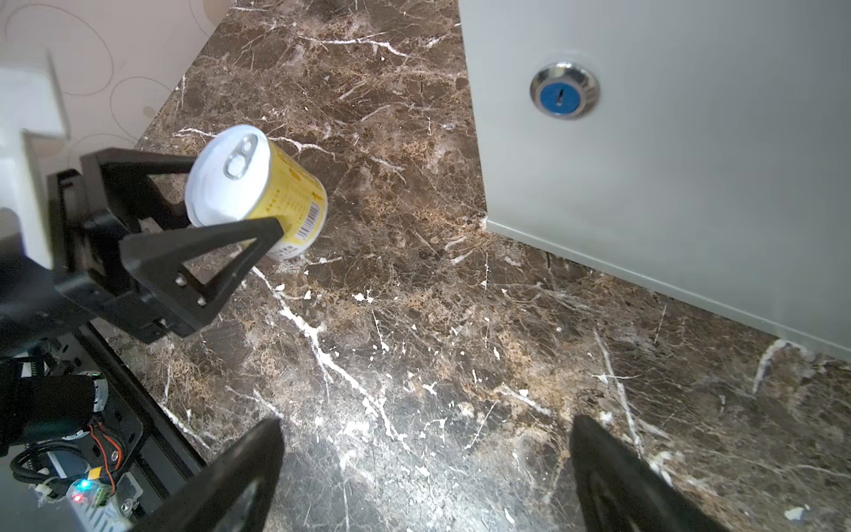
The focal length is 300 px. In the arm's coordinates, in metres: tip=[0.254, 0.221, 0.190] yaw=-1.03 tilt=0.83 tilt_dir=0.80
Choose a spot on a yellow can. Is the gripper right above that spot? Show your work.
Yellow can: pixel (295, 198)
Going straight down, the gripper lands at: (478, 391)
Error right in the image ~ -0.109 m
Error up in the image ~ 0.127 m
Image right, in the arm's axes = (cos(yaw), sin(yaw)) = (cos(-1.03), sin(-1.03)) = (0.515, -0.857)
Image up, in the arm's axes = (-sin(yaw), cos(yaw)) = (0.857, 0.515)
Move = error right * image right + error up * image up = -0.109 * (0.515, -0.857) + 0.127 * (0.857, 0.515) = (0.053, 0.159) m
Goal = tip + move = (0.254, 0.221) + (0.053, 0.159) = (0.307, 0.380) m
Distance to move = sqrt(0.053**2 + 0.159**2) = 0.168 m
Lined up (within 0.02 m)? 0.168 >= 0.02, so no
